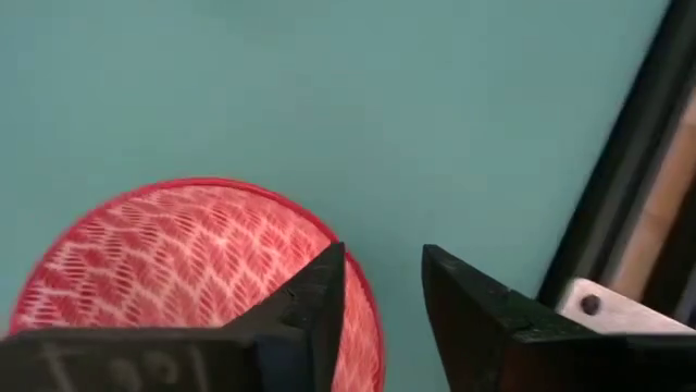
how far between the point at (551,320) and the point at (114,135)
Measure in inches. Around 7.5 inches.
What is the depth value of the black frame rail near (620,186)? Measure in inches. Around 7.4 inches.
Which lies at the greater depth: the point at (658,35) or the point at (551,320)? The point at (658,35).
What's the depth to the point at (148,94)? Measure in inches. Around 6.7 inches.
